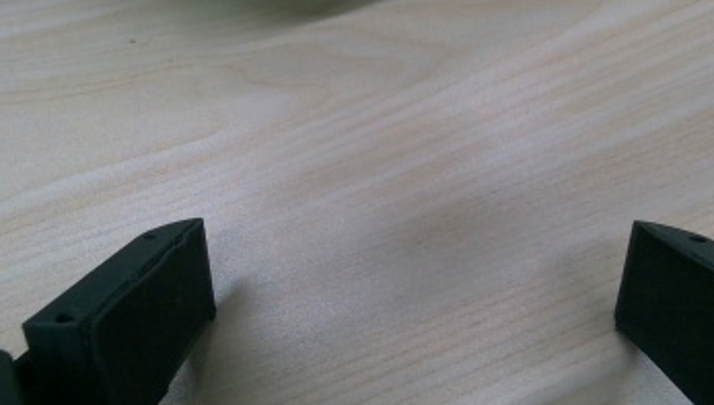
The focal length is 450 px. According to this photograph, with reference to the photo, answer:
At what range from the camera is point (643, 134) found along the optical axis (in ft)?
0.392

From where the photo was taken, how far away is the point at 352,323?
3.89 inches

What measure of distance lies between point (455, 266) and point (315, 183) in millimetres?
41

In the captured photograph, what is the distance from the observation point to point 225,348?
98 mm

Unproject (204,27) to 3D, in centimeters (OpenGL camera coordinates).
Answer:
(-4.8, 5.5, -14.5)

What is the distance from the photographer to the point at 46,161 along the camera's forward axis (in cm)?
12.3

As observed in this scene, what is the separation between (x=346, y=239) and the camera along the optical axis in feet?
0.357

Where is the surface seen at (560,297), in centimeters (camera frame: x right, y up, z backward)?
(4.7, -2.2, -9.9)

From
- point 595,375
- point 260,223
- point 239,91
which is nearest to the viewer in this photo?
point 595,375

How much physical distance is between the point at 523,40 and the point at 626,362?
0.096 m

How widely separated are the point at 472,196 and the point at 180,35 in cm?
10.4

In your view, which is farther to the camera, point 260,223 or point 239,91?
point 239,91

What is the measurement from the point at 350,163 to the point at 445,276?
0.039 m

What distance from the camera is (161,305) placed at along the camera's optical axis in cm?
7.4

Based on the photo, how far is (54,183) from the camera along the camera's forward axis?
120 millimetres

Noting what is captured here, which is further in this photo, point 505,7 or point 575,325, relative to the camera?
point 505,7

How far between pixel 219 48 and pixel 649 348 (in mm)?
137

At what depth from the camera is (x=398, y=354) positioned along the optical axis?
9.5cm

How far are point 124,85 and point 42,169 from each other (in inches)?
1.29

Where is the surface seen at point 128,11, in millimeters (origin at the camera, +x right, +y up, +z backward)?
(-74, 62, -150)

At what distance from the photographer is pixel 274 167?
119mm

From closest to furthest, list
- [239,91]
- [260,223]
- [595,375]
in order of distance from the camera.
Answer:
[595,375] < [260,223] < [239,91]
